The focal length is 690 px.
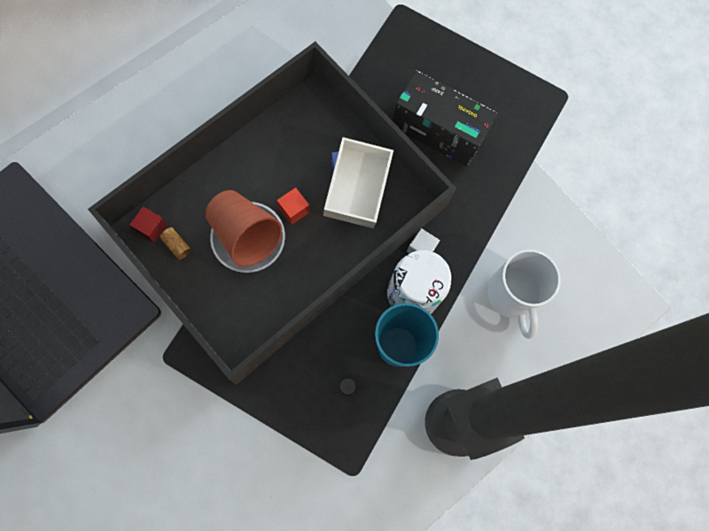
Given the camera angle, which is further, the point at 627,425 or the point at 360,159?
the point at 627,425

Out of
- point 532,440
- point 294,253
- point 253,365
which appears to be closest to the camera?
point 253,365

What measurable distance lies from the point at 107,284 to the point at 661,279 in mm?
1542

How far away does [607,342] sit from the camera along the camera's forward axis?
98.1cm

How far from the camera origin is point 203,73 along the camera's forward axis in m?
1.060

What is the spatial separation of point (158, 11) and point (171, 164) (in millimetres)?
255

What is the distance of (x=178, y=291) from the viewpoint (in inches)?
37.99

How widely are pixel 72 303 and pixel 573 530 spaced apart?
4.518 feet

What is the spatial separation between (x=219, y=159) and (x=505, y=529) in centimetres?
123.1

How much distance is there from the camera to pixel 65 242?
0.968 m

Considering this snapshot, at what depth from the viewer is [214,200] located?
92.5 cm

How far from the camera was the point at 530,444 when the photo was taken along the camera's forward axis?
178.3 centimetres

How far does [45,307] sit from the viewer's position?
94.2cm

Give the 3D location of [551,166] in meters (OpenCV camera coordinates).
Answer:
(0.573, -0.287, 1.991)

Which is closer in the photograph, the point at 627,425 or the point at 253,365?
the point at 253,365

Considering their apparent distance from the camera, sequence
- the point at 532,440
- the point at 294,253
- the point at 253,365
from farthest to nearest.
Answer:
1. the point at 532,440
2. the point at 294,253
3. the point at 253,365

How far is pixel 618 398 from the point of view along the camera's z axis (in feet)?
1.520

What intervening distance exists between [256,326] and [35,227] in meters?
0.345

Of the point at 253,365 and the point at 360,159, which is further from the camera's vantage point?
the point at 360,159

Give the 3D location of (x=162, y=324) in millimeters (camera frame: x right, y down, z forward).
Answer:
(-268, 82, 957)

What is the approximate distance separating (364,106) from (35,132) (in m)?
0.520

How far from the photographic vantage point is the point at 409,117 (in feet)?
3.269

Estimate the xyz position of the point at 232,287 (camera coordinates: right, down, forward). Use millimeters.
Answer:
(-173, 31, 971)
